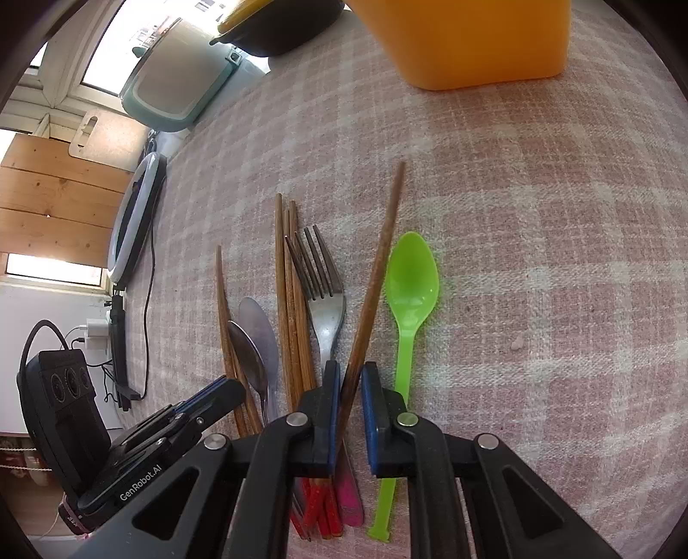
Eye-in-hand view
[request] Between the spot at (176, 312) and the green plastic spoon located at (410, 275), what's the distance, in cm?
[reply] About 23.9 centimetres
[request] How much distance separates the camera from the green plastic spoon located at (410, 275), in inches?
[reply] About 4.5 inches
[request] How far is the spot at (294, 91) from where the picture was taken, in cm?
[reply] About 18.1 centimetres
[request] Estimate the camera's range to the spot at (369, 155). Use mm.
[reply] About 138 millimetres
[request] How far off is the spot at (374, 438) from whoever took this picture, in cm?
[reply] About 7.3 centimetres
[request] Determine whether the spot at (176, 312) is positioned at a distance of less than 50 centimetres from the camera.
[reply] Yep
